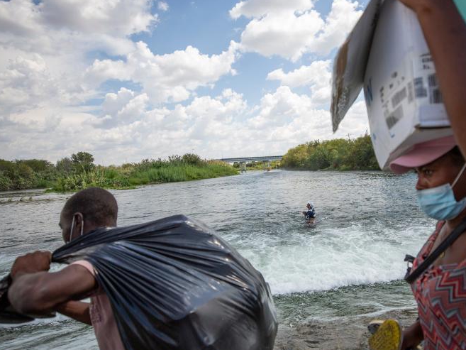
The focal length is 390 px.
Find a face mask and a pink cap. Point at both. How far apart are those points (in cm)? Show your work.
Face mask: at (442, 200), depth ≈ 110.9 cm
Pink cap: at (423, 154), depth ≈ 109.8 cm
Gap across the image ≈ 14.5 cm
Depth gap = 110.9 - 109.8 = 1.1 cm
Straight-line distance = √(gap across the image² + depth gap²) = √(14.5² + 1.1²) = 14.5 cm
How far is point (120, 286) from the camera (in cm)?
119.0
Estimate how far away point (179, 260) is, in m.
1.226
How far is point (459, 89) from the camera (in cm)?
101.5
